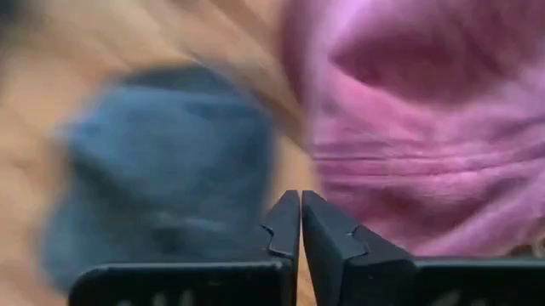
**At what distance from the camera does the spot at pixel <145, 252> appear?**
10.3 in

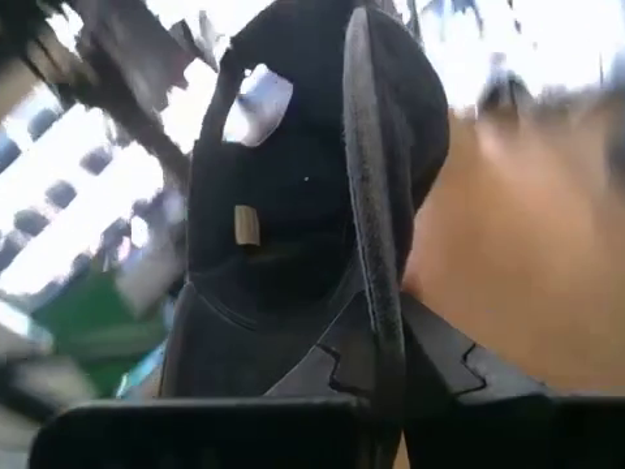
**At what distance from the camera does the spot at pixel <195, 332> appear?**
7.6 in

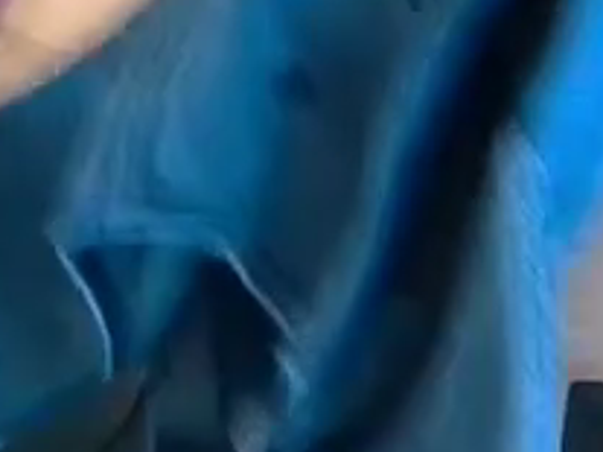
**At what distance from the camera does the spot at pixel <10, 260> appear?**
8.7 in

